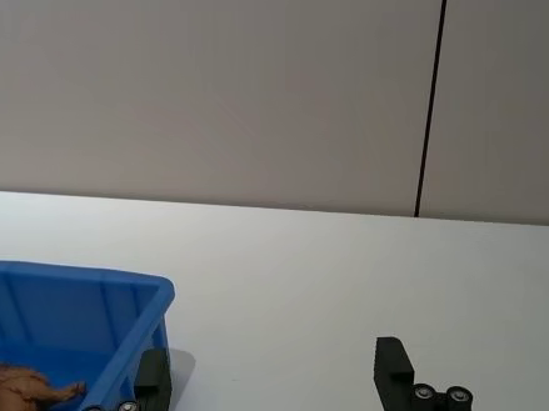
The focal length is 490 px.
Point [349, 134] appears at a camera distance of 52 cm.
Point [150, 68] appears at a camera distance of 52 cm.
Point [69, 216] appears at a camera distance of 55 cm.
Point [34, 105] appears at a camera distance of 56 cm.
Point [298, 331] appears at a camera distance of 38 cm.
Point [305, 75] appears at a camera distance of 50 cm.
